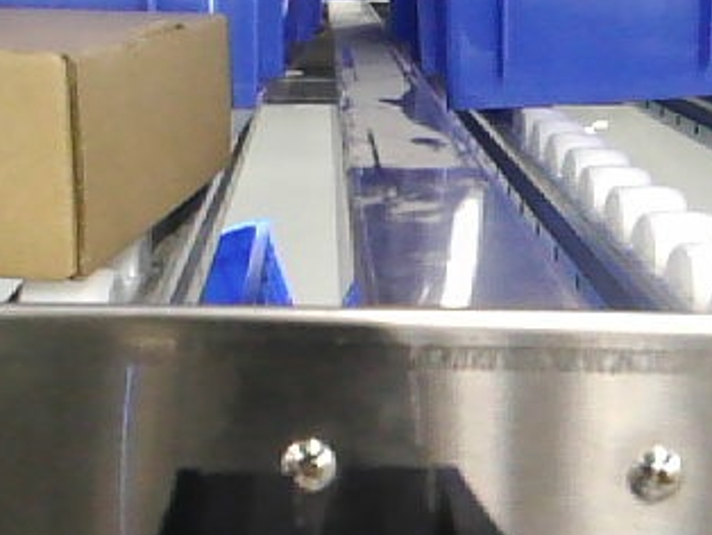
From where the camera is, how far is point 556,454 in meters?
0.19

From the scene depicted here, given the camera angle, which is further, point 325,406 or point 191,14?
point 191,14

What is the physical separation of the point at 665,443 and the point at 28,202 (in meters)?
0.15

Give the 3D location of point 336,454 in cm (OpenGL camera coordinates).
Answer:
(-0.3, -3.2, -19.1)

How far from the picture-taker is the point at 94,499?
191 mm

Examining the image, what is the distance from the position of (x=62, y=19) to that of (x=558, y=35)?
289 millimetres

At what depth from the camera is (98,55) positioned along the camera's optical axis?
267 millimetres

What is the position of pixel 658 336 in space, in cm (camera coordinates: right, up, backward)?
(5.0, -1.1, -18.7)

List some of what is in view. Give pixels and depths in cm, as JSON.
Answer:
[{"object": "roller track", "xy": [647, 211], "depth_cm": 38.4}]

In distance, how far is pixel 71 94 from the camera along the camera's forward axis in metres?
0.25

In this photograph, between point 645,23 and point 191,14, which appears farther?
point 645,23

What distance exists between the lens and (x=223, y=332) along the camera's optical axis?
187 mm

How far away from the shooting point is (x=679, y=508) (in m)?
0.19

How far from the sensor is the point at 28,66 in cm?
24.9

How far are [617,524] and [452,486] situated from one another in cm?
9.5

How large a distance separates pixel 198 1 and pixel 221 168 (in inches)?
2.45

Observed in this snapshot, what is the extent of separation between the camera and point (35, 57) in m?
0.25

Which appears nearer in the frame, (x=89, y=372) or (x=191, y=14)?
(x=89, y=372)
